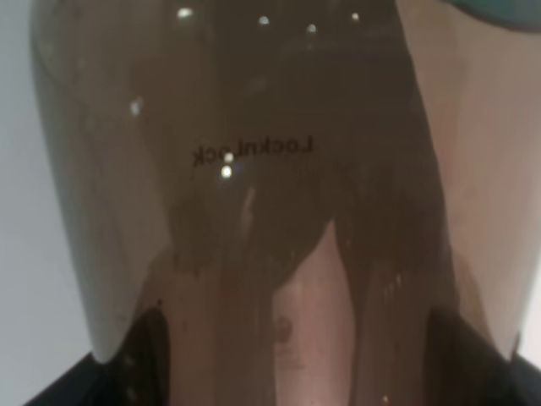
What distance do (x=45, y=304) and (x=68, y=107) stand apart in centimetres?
10.7

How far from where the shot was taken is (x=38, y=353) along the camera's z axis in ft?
0.92

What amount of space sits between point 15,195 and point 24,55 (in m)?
0.07

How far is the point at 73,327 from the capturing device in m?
0.28

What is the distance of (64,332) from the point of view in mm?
282

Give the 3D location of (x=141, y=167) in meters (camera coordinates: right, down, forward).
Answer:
(-0.064, -0.017, 0.259)

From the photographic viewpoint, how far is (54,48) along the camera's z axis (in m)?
0.28

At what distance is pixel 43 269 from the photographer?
11.09 inches

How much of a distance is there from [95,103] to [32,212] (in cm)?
6.9

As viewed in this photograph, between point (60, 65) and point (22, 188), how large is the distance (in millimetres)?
69

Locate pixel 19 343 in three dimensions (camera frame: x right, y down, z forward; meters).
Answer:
(-0.136, 0.078, 0.282)

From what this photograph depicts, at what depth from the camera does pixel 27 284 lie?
0.28 metres

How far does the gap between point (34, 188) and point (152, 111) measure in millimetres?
80

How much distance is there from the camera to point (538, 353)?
223 mm

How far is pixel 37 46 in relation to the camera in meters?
0.28

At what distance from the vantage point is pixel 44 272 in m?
0.28

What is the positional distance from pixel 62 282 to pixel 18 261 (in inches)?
1.05

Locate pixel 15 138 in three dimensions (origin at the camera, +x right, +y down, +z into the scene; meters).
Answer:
(-0.136, -0.033, 0.278)
